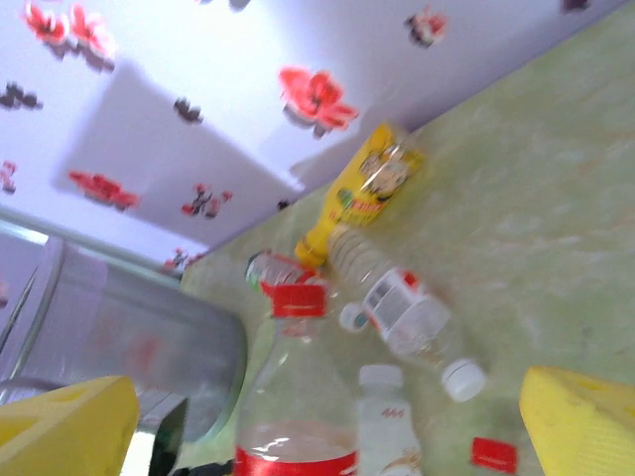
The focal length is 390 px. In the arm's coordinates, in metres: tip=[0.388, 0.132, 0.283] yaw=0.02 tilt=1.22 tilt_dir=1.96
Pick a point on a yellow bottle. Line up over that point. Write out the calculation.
Yellow bottle: pixel (372, 178)
Where the gripper would land: (625, 464)
Gap right in the image: about -0.113 m
Gap up in the image: about 0.285 m
Image right, in the arm's axes = (cos(yaw), sin(yaw)) = (cos(0.02), sin(0.02)) = (1.000, 0.020)
Image up, in the arm's axes = (-sin(yaw), cos(yaw)) = (-0.020, 1.000)
Move = gap right * image right + gap up * image up = -0.113 * (1.000, 0.020) + 0.285 * (-0.020, 1.000) = (-0.119, 0.283) m
New position = tip + move = (0.388, 0.132) + (-0.119, 0.283) = (0.269, 0.415) m
Length of the move = sqrt((-0.119)^2 + 0.283^2) = 0.307 m
Lined up before moving (within 0.02 m)? 0.307 >= 0.02, so no
